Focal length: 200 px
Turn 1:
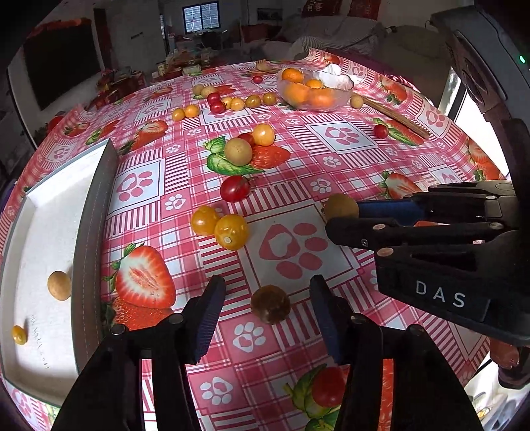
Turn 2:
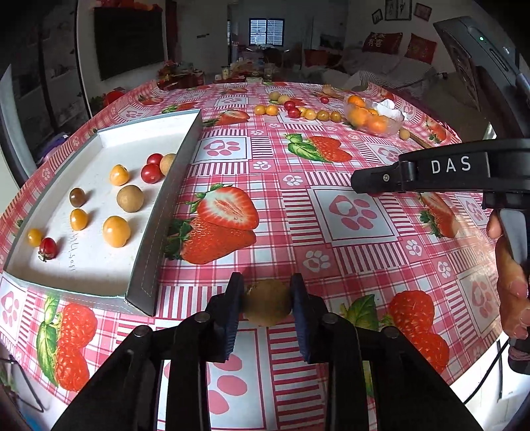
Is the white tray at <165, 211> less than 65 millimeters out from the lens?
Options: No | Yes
No
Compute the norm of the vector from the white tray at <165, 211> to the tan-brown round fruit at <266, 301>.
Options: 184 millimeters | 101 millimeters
101 millimeters
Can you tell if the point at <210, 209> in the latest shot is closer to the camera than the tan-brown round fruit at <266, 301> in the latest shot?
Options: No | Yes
No
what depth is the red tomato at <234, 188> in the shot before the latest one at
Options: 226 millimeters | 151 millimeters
151 millimeters
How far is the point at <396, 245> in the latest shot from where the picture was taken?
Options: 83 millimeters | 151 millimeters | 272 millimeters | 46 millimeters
151 millimeters
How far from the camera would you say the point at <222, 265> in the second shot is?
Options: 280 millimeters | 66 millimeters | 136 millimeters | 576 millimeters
136 millimeters
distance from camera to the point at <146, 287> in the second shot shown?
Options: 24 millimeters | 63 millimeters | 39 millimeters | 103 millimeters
103 millimeters
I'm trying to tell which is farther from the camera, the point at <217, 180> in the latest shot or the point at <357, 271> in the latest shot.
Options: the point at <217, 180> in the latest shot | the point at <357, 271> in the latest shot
the point at <217, 180> in the latest shot
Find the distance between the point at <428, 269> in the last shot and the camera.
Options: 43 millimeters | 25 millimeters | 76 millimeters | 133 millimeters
133 millimeters
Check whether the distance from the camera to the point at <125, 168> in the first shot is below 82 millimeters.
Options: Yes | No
No
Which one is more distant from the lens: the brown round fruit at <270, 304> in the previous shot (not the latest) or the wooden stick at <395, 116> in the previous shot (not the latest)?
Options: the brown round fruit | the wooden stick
the wooden stick
